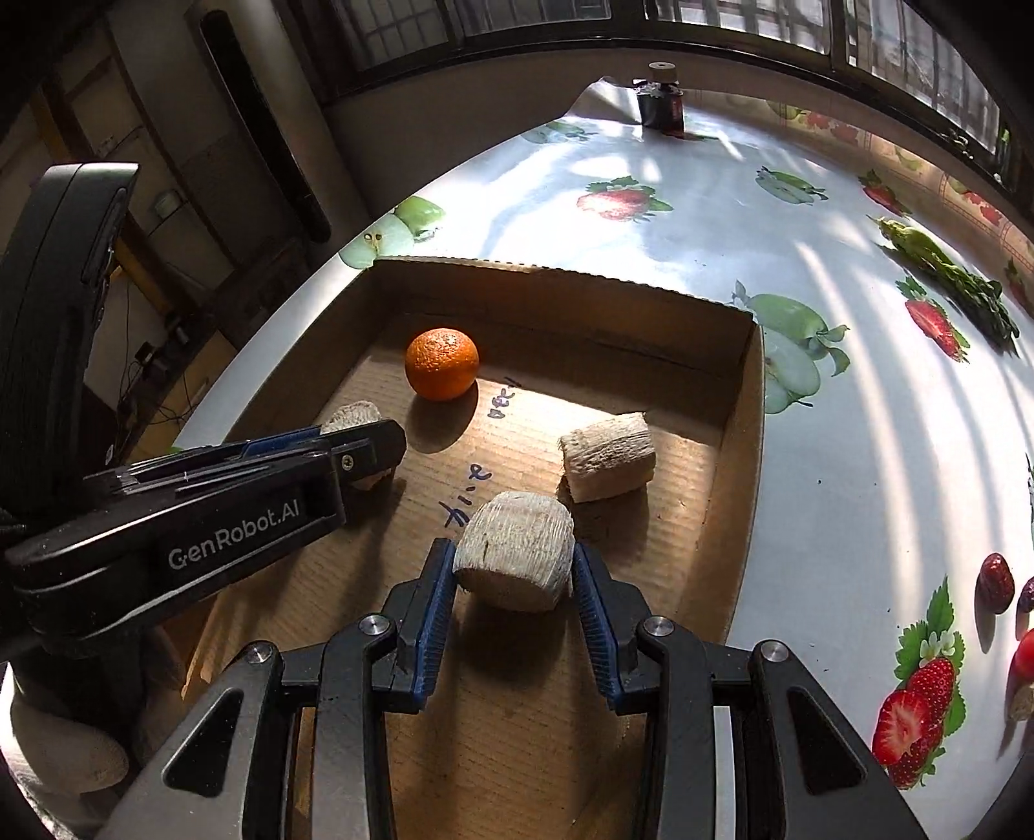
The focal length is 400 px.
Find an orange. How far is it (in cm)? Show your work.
Position in the image: (443, 360)
Endpoints: (405, 364), (479, 364)
Span in pixels = 479 - 405 = 74 px
Real span ≈ 3.2 cm
Distance = focal length × real span / span in pixels = 400 × 3.2 / 74 = 17.3 cm
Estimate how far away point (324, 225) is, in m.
1.409
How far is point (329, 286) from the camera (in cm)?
23.3
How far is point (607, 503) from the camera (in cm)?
14.2
